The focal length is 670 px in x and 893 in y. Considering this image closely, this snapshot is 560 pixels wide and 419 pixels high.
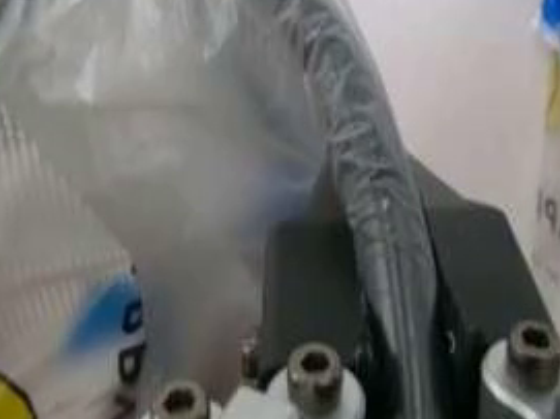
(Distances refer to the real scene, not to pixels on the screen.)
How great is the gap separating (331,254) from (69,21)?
89 mm

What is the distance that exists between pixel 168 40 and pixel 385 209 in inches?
2.70

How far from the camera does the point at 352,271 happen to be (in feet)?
0.365

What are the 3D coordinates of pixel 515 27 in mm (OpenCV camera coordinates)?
(151, -87, 424)

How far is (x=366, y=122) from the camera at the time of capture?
0.390 feet

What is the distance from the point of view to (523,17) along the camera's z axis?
0.420m

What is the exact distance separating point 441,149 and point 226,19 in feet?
1.133

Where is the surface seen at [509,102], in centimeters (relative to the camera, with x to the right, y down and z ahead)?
(15.0, -5.3, 43.5)

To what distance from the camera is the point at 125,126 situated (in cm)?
17.2

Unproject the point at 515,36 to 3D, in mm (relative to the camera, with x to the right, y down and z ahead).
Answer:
(151, -83, 425)

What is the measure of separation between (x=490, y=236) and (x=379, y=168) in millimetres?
21

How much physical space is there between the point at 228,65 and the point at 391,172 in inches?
2.06

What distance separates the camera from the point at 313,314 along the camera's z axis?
103 mm

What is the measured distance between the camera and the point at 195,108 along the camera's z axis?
0.532 feet

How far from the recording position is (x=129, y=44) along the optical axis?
0.161 metres

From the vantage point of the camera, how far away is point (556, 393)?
0.290 feet

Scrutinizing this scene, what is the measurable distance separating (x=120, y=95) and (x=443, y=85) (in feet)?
1.086

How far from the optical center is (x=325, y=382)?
89 mm
